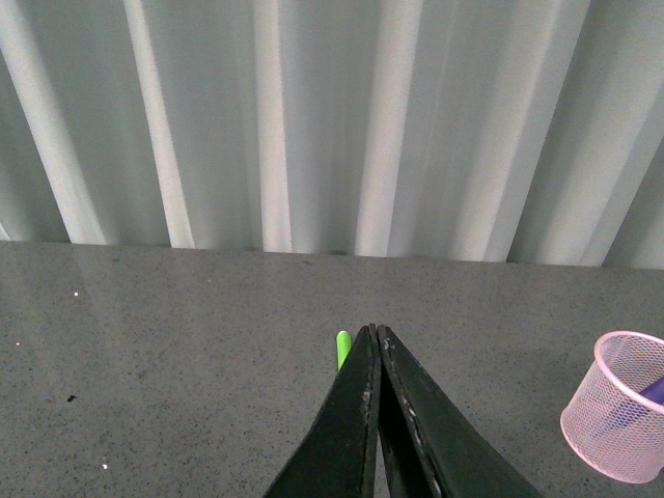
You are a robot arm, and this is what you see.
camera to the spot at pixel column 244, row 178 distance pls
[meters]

Maybe 0.634 m.

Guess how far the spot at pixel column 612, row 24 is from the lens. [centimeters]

Maybe 50.6 cm.

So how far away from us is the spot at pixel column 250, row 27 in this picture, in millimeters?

Roughly 501 mm from the viewpoint.

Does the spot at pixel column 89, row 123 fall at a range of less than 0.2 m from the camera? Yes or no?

no

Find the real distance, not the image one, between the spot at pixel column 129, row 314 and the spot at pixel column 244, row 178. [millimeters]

That's roughly 256 mm.

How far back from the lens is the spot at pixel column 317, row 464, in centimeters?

Estimated at 5.9 cm.

